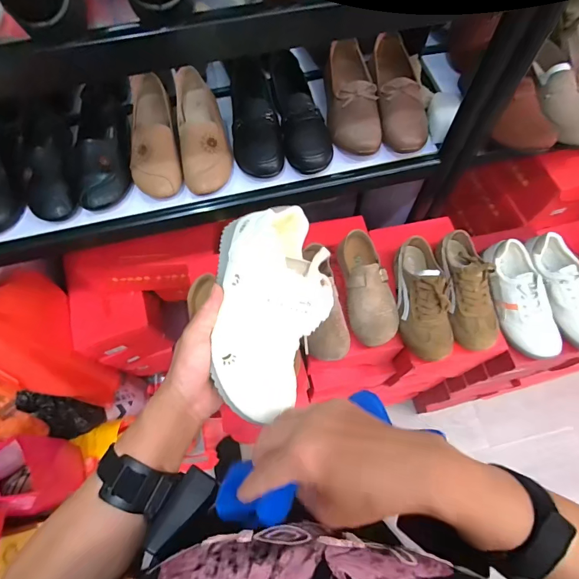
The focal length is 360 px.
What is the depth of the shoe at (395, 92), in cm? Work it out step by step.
Edge pixels: (391, 32), (410, 152)
Physical span parallel to the image plane: about 21.7 cm
Span in the image = sqrt((410 - 391)^2 + (152 - 32)^2) = 121 px
Distance from the camera = focal length * physical span / span in the image = 360 * 21.7 / 121 = 64.6 cm
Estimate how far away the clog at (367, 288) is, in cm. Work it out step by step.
Edge pixels: (357, 229), (378, 346)
Physical span parallel to the image plane: about 22.3 cm
Span in the image = sqrt((378 - 357)^2 + (346 - 229)^2) = 119 px
Distance from the camera = focal length * physical span / span in the image = 360 * 22.3 / 119 = 67.5 cm
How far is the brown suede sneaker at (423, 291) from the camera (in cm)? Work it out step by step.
Edge pixels: (415, 236), (429, 362)
Physical span parallel to the image plane: about 23.4 cm
Span in the image = sqrt((429 - 415)^2 + (362 - 236)^2) = 127 px
Distance from the camera = focal length * physical span / span in the image = 360 * 23.4 / 127 = 66.3 cm
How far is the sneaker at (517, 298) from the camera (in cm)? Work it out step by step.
Edge pixels: (501, 241), (540, 359)
Physical span parallel to the image plane: about 23.6 cm
Span in the image = sqrt((540 - 501)^2 + (359 - 241)^2) = 124 px
Distance from the camera = focal length * physical span / span in the image = 360 * 23.6 / 124 = 68.5 cm
